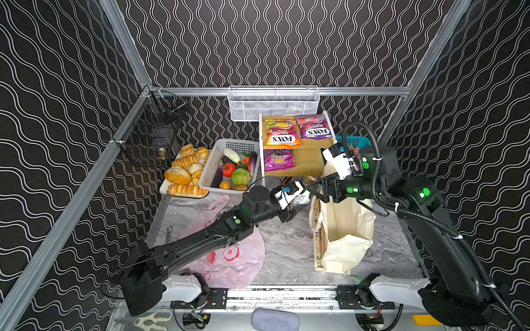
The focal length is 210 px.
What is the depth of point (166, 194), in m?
1.04
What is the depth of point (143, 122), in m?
0.93
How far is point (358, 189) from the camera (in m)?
0.49
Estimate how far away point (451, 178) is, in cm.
73.2
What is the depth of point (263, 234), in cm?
91.8
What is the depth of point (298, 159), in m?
0.96
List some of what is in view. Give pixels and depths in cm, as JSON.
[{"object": "white bread tray", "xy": [164, 189], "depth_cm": 105.9}, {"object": "long braided bread loaf", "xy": [174, 189], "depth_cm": 102.9}, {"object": "green cabbage", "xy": [241, 176], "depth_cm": 100.9}, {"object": "red tomato", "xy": [228, 168], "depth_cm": 107.2}, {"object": "white plastic vegetable basket", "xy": [231, 166], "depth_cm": 107.8}]
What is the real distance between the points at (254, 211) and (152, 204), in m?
0.68
